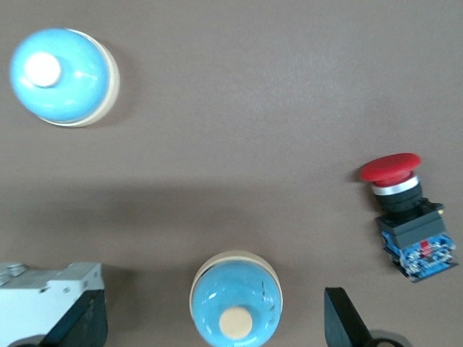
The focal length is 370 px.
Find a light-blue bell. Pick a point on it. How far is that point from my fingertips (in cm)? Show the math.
Where the fingertips would meet: pixel (214, 295), depth ≈ 16.4 cm
Light-blue bell: pixel (64, 76), depth ≈ 21.9 cm
Ahead = object depth − fingertip depth = 21.9 − 16.4 = 5.5 cm
Right of the fingertips ≈ -9.2 cm
Down from the fingertips ≈ -10.9 cm
Straight-line distance = √(ahead² + right² + down²) = √(5.5² + (-9.2)² + (-10.9)²) = 15.3 cm
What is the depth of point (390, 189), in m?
0.234
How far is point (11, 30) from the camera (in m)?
0.253
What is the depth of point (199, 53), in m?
0.256
